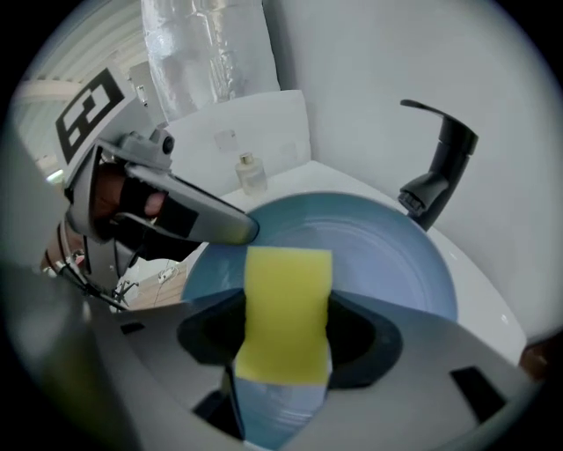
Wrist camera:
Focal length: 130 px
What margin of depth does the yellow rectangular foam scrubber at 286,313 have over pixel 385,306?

2.4 cm

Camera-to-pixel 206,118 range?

26.0 cm

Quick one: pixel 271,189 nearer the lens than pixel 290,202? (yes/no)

No

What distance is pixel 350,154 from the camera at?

31.0 cm

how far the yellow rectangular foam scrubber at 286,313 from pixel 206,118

43.2 cm

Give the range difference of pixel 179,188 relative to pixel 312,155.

-38.0 cm

